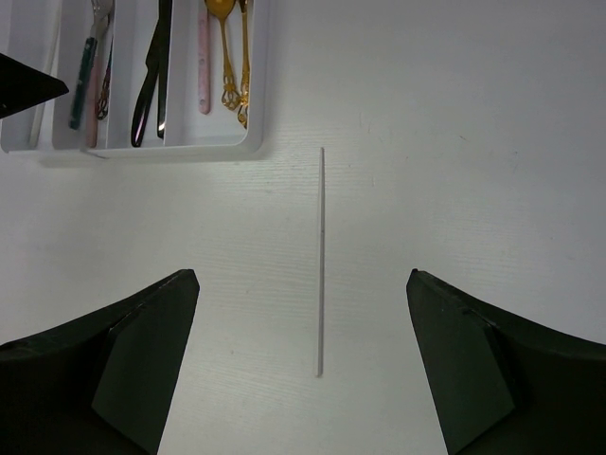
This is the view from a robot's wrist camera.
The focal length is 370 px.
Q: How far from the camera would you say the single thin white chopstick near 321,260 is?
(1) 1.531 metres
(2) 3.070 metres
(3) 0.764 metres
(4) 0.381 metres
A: 4
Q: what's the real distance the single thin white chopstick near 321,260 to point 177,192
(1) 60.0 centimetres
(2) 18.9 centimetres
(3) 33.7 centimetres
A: 2
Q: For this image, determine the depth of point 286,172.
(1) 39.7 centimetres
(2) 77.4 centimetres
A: 1
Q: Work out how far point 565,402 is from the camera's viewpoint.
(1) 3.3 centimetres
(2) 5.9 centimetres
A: 2
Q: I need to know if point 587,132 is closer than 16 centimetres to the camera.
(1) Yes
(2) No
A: 2
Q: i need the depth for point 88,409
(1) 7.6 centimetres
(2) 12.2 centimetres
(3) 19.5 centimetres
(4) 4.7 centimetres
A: 1
